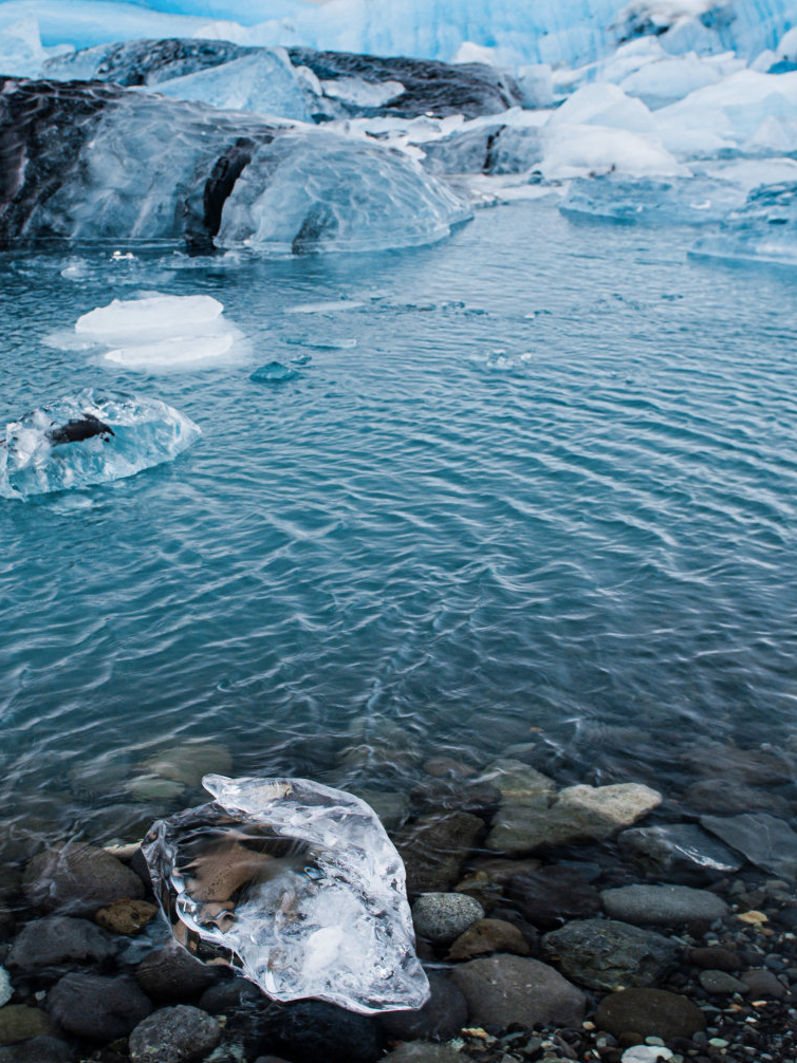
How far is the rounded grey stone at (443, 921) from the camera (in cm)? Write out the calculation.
Edge pixels: (411, 916), (484, 916)
True size ≈ 28.1 cm
Size in pixels = 484 - 411 = 73 px
Focal length ≈ 1090 px
Distance from the camera = focal length × true size / size in pixels = 1090 × 28.1 / 73 = 419.6 cm
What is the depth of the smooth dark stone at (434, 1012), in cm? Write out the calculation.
Edge pixels: (381, 1029), (449, 971)
True size ≈ 30.4 cm
Size in pixels = √((449 - 381)² + (1029 - 971)²) = 89 px
Distance from the camera = focal length × true size / size in pixels = 1090 × 30.4 / 89 = 372.3 cm
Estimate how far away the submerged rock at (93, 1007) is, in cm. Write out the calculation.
Edge pixels: (45, 1006), (153, 1007)
True size ≈ 37.8 cm
Size in pixels = √((153 - 45)² + (1007 - 1006)²) = 108 px
Distance from the camera = focal length × true size / size in pixels = 1090 × 37.8 / 108 = 381.5 cm
